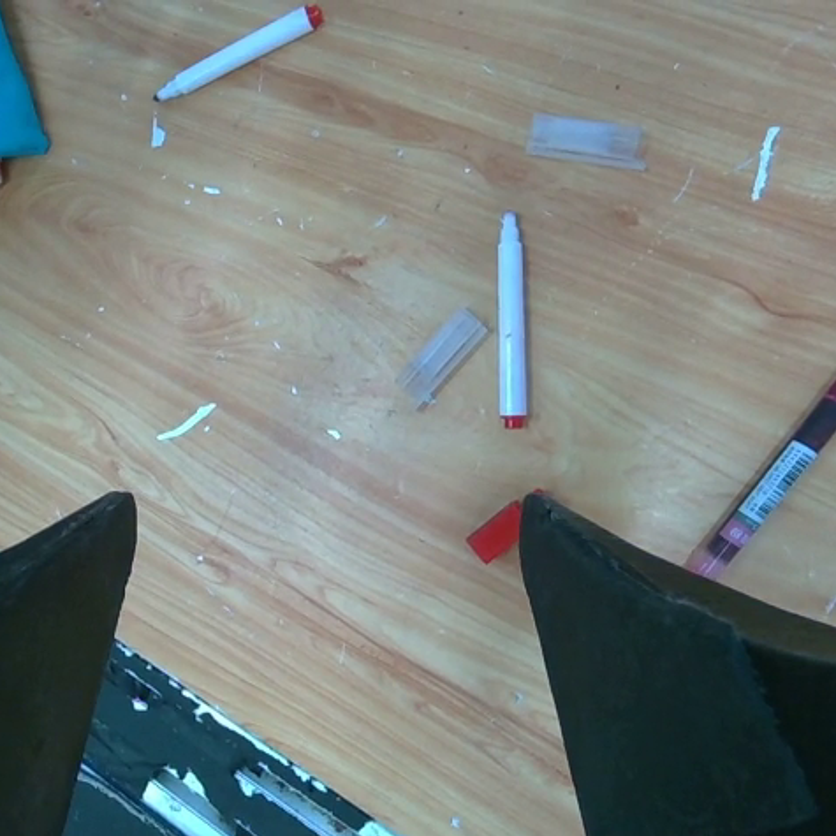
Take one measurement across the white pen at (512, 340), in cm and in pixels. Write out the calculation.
Actual size ≈ 8.3 cm
Opposite edges: (510, 212), (514, 428)
Size in the image = √((514 - 510)² + (428 - 212)²) = 216 px
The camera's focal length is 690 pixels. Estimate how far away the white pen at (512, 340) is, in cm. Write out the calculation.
Distance = focal length · actual size / size in the image = 690 · 8.3 / 216 = 26.5 cm
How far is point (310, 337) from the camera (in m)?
0.295
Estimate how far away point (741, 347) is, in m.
0.241
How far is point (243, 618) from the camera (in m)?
0.304
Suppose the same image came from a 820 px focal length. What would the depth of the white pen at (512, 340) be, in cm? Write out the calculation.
Distance = focal length · actual size / size in the image = 820 · 8.3 / 216 = 31.5 cm
